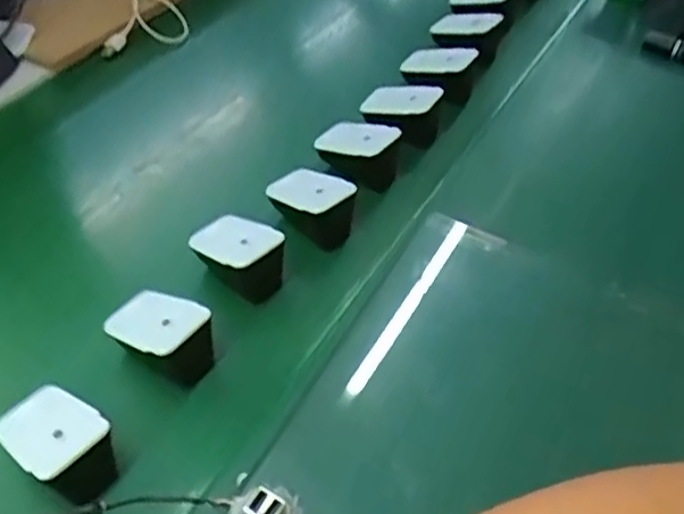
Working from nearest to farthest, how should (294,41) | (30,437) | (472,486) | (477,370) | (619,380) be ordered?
(30,437) → (619,380) → (477,370) → (472,486) → (294,41)

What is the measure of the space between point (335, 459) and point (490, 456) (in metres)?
0.172

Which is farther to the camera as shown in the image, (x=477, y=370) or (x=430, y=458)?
(x=430, y=458)

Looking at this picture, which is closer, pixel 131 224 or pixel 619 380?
pixel 619 380

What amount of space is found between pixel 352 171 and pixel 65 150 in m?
0.376

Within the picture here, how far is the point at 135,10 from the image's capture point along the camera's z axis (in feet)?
2.442

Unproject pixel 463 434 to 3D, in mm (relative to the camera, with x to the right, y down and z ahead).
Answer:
(121, 178, 702)

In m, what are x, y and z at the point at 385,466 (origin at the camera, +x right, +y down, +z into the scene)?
(0.047, 0.227, 0.761)

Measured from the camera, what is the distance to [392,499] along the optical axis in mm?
771

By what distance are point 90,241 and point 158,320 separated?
48.1 cm

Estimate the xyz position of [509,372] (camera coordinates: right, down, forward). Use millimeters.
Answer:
(150, 104, 631)

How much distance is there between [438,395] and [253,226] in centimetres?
29.1

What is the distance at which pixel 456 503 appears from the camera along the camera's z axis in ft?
2.442

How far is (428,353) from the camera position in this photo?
0.656 meters

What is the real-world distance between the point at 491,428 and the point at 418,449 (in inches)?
3.48

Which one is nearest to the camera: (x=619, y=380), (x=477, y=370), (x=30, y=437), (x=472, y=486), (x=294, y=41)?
(x=30, y=437)

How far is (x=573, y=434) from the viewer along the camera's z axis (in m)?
0.649

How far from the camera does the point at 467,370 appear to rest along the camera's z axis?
65.0cm

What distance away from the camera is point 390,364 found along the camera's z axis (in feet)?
2.254

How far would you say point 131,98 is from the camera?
799mm

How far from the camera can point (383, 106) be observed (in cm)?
62.5

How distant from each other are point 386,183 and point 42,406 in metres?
0.316

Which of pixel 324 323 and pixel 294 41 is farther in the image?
pixel 294 41
